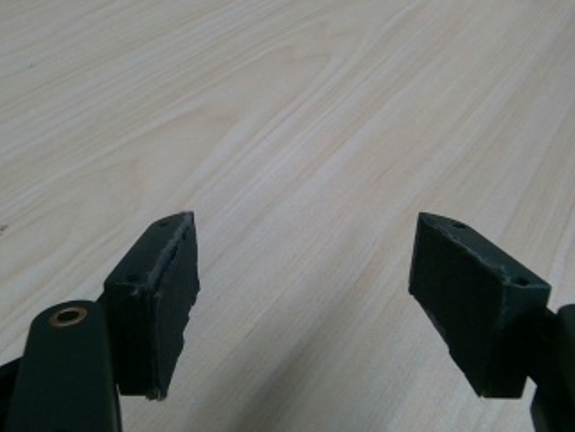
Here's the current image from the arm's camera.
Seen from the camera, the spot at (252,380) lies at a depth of 131 mm.
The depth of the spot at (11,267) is 142 mm.
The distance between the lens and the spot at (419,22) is 267 mm.
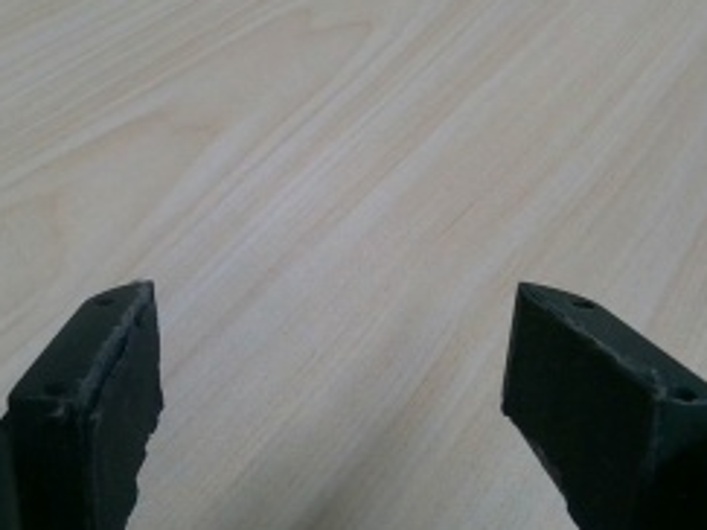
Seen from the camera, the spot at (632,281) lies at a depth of 187 mm.
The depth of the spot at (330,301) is 166 mm.
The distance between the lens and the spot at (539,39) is 250 mm.
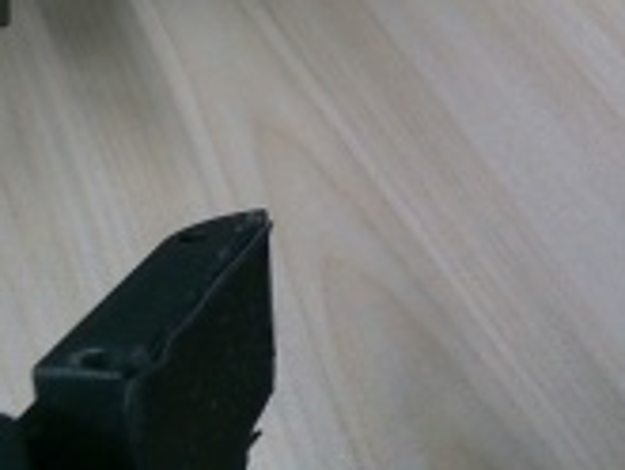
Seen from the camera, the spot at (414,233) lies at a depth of 166 mm.
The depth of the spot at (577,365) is 143 mm.
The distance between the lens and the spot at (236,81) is 200 mm.
